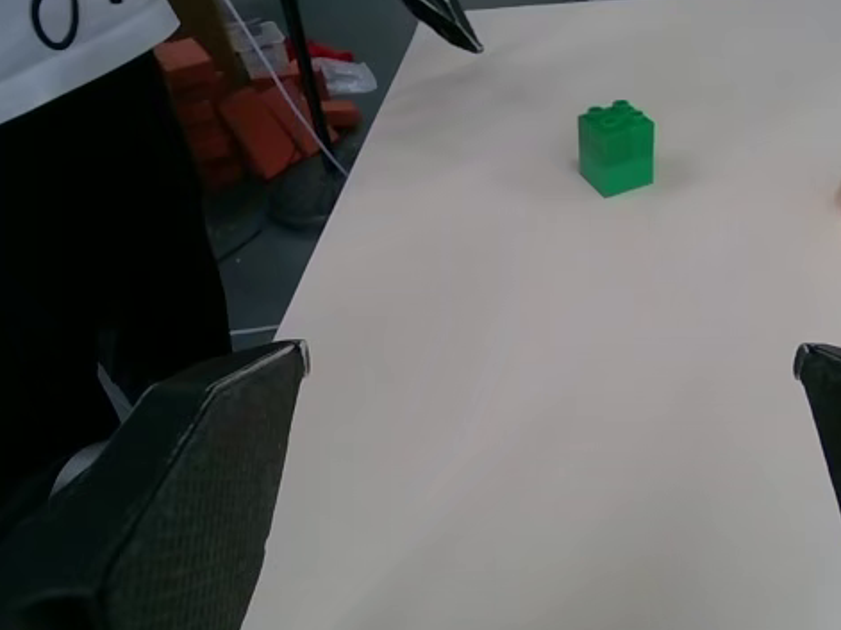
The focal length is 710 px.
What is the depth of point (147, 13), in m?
0.622
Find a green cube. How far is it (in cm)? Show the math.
Position in the image: (616, 134)
Edges: (616, 102), (616, 193)
Apparent span = 193 - 102 = 91 px
True span: about 4.9 cm
Distance = focal length * true span / apparent span = 710 * 4.9 / 91 = 38.2 cm
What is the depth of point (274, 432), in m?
0.087
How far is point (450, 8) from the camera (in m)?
0.411
